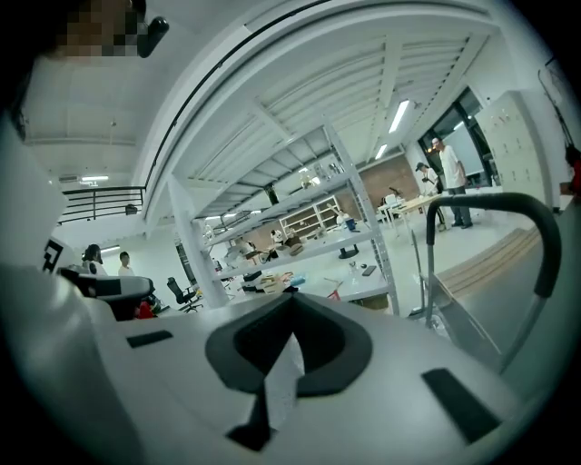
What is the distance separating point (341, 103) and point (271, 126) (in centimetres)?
130.5

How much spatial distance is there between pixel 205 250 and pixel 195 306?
124.53 inches

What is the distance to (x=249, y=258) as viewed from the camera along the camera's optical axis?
1451 millimetres

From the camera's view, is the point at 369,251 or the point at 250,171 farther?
the point at 369,251

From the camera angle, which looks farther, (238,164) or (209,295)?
(238,164)

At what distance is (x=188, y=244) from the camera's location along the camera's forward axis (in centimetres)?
153.3

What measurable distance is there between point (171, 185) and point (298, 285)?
224.2cm

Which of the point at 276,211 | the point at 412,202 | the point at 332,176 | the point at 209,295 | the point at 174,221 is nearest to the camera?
the point at 332,176

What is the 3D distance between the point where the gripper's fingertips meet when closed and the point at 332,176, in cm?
90.8

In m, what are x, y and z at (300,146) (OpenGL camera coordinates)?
(0.070, 0.702, -1.091)

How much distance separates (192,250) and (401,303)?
2630 millimetres

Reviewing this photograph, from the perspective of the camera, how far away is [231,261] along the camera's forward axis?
160.5 centimetres

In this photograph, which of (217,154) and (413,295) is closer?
(413,295)

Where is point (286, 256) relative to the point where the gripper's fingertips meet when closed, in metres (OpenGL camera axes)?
(-0.047, -0.190, -1.006)

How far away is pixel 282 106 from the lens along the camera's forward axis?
1.584m

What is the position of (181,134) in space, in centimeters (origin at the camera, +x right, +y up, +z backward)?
(-148.0, 122.4, -129.9)

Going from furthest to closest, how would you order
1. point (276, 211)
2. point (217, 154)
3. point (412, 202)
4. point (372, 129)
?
point (372, 129), point (412, 202), point (217, 154), point (276, 211)

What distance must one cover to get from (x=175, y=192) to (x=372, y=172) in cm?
576.7

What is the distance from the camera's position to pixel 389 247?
2.725 meters

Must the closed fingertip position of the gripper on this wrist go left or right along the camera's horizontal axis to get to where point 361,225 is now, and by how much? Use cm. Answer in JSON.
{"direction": "right", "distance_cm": 59.4}

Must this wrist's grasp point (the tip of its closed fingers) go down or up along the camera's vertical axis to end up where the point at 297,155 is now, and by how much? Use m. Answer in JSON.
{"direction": "up", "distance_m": 0.749}

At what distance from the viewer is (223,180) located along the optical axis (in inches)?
116.41

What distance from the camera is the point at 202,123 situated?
1.125m

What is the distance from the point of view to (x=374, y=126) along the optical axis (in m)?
2.637

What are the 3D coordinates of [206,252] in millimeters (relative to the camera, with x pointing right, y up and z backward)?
(-1191, -343, -1689)

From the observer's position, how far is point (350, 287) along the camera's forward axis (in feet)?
3.330

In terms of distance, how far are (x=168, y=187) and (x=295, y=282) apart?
7.648ft
